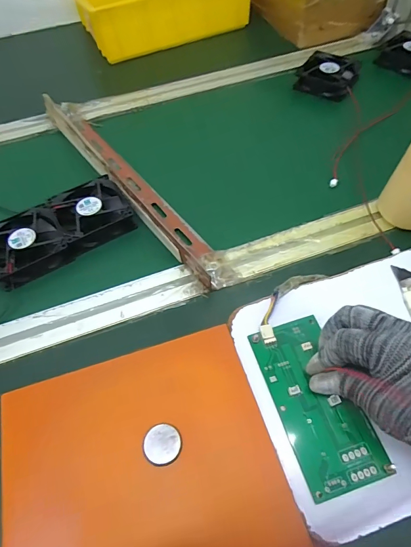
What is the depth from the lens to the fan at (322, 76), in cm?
56.4
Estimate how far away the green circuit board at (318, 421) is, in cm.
29.7
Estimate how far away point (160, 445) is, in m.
0.277
